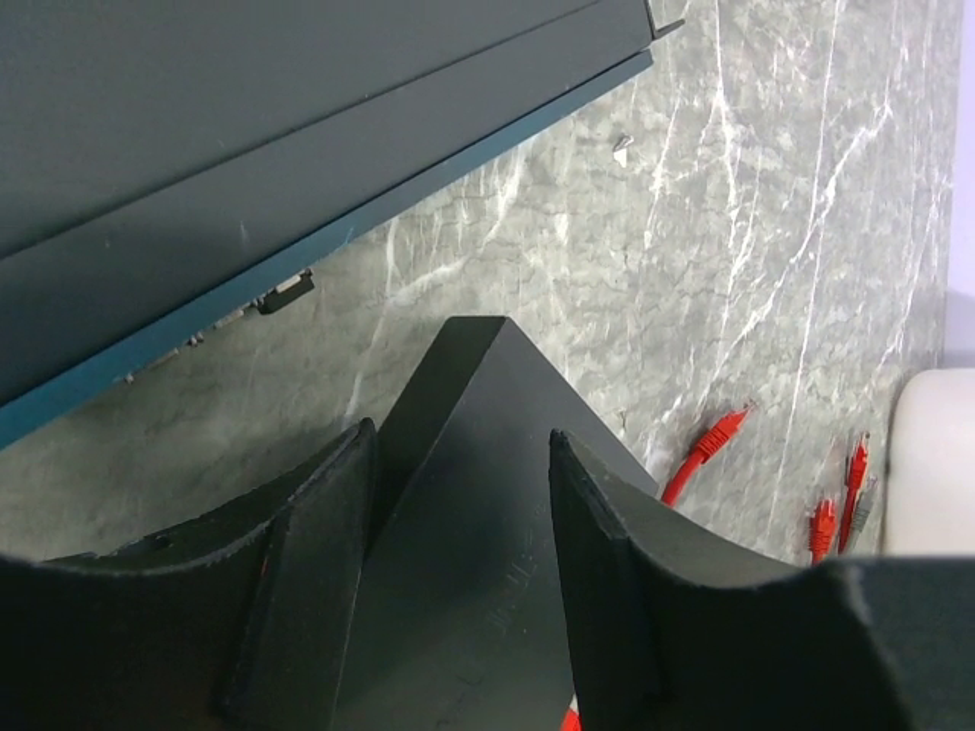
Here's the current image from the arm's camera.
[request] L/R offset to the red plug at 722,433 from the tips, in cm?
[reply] right: 11.6 cm
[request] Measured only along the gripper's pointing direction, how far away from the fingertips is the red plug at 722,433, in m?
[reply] 0.075 m
